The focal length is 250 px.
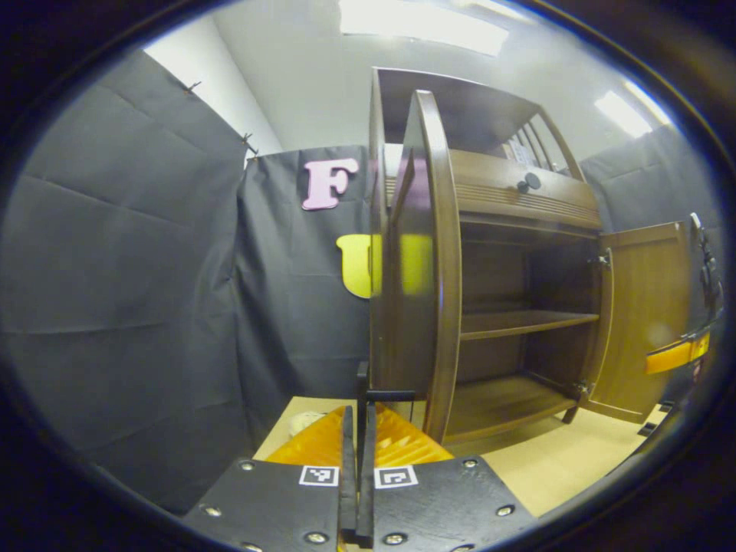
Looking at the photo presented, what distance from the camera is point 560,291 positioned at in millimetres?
663

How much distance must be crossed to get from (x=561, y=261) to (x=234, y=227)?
158.1 cm

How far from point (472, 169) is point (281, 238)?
1149 mm

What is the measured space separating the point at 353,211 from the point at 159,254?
1.076 m

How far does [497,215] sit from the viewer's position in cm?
44.7

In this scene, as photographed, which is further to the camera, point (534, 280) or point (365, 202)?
point (365, 202)

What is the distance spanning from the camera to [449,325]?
15.3 centimetres

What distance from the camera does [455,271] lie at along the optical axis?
159mm

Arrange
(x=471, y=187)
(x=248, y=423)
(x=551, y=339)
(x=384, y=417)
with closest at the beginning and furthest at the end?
(x=384, y=417)
(x=471, y=187)
(x=551, y=339)
(x=248, y=423)

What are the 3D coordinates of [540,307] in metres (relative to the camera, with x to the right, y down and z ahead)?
(0.671, 0.132, 0.777)

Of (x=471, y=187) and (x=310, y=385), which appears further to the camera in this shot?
(x=310, y=385)

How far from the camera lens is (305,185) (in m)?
1.467

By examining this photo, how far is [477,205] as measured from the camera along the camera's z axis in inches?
17.24

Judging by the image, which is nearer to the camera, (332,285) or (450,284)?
(450,284)

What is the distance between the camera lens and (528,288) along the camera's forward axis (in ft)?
2.771

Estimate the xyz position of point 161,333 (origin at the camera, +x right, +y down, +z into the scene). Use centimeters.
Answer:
(-74.4, 23.4, 63.2)

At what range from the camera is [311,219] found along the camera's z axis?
1.385m

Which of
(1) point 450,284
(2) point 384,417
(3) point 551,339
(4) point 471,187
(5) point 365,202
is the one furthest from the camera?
(5) point 365,202

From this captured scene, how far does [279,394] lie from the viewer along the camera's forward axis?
119.7 centimetres

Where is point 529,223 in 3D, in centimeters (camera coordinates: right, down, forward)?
(36.4, -13.4, 45.4)

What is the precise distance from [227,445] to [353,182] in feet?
6.040

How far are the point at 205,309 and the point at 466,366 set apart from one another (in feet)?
3.685

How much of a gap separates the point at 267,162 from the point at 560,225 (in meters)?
1.733
